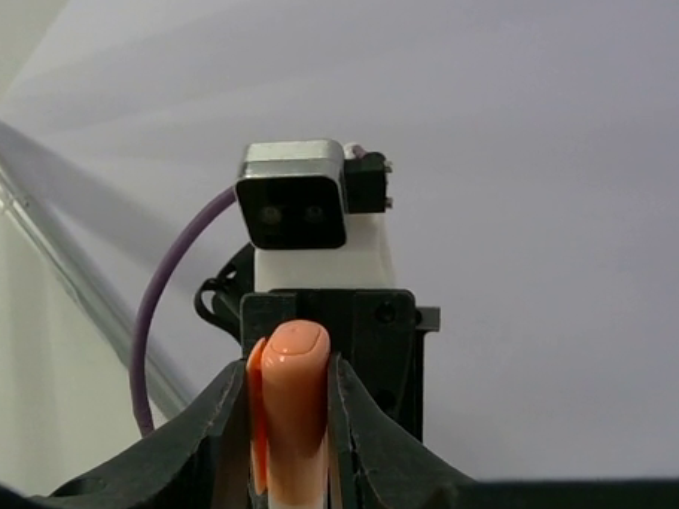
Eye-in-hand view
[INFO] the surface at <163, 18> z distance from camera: 27.4 in
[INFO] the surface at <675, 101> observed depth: 22.4 in
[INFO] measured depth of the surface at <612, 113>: 23.1 in
